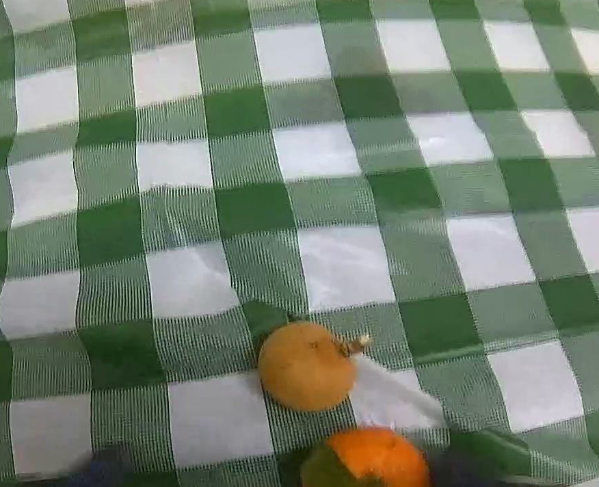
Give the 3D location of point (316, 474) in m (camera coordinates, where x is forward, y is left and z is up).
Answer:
(0.134, -0.005, -0.065)

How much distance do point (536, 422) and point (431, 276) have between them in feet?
0.23

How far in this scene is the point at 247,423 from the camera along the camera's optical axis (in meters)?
0.16

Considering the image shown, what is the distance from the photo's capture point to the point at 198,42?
0.24m

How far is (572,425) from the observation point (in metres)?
0.16

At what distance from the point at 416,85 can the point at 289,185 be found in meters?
0.09

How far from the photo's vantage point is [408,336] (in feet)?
0.59

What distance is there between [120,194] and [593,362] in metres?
0.21

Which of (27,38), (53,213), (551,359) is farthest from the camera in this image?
(27,38)

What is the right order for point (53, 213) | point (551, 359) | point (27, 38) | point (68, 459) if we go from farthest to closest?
point (27, 38)
point (53, 213)
point (551, 359)
point (68, 459)

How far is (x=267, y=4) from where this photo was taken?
243mm

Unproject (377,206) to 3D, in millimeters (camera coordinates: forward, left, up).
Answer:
(209, -32, 16)

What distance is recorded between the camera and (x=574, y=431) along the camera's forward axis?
158 mm

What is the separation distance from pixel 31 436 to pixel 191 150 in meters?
0.14

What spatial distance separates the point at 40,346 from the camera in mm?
173

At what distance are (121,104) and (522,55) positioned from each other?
0.21m

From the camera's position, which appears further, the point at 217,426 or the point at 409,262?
the point at 409,262

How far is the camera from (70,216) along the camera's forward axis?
0.657 feet

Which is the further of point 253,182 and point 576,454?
point 253,182

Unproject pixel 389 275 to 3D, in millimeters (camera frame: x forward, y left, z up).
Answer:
(192, -34, -12)

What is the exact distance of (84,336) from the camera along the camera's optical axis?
175 millimetres

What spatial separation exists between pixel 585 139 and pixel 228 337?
20.4 cm

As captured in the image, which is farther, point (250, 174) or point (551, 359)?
point (250, 174)
